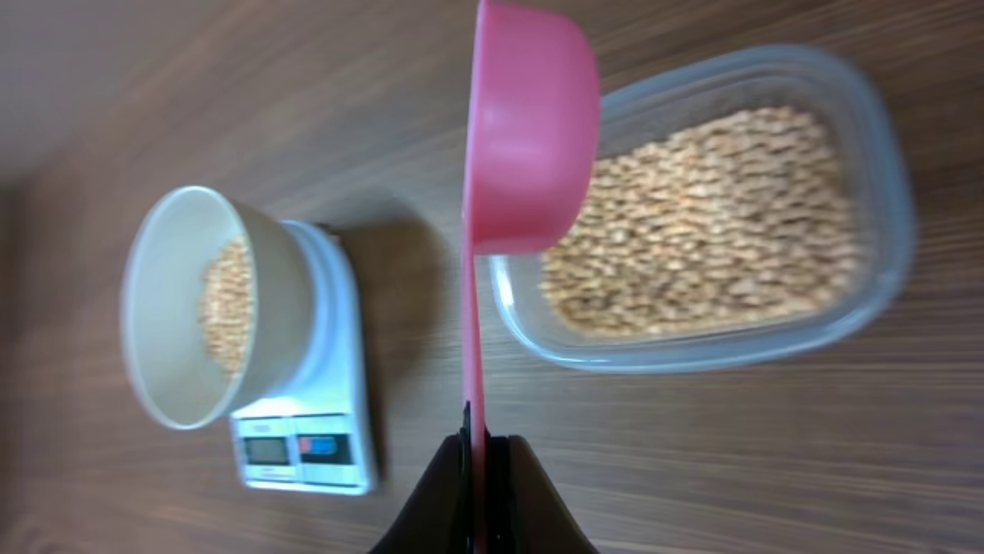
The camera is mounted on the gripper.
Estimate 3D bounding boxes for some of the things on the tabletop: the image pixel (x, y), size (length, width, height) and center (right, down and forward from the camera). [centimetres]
- clear plastic container: [821, 83]; [15.7, 12.0, 7.5]; [8.7, -2.1, 23.3] cm

